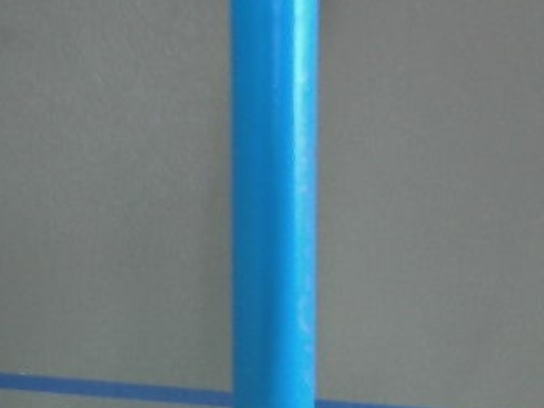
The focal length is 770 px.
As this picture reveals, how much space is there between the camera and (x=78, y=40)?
0.27 metres

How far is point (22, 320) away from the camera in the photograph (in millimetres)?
337

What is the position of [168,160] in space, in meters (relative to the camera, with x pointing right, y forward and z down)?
(-0.041, 0.302, -0.018)

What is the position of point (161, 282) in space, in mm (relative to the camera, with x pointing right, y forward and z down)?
(-48, 333, 34)

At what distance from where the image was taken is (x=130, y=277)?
0.33 metres

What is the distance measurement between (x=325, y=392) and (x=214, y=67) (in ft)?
0.57

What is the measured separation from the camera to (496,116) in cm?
30.5

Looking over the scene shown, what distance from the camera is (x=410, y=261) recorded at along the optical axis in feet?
1.11

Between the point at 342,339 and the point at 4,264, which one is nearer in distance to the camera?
the point at 4,264

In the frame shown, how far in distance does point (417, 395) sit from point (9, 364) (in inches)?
7.66

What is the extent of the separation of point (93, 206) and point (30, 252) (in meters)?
0.04

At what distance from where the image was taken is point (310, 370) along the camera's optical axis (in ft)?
0.39

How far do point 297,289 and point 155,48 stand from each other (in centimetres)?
18.5

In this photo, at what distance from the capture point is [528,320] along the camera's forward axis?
1.181 feet

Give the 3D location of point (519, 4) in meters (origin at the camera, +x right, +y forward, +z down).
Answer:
(0.089, 0.282, -0.072)

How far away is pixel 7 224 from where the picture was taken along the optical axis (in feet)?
1.02

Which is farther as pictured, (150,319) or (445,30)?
(150,319)

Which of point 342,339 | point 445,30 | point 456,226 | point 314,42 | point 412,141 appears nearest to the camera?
point 314,42

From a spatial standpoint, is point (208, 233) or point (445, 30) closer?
point (445, 30)

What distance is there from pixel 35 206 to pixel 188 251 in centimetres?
6.6

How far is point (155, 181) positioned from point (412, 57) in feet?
0.36

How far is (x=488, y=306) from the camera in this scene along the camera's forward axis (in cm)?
35.4

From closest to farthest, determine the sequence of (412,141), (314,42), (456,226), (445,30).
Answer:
(314,42), (445,30), (412,141), (456,226)
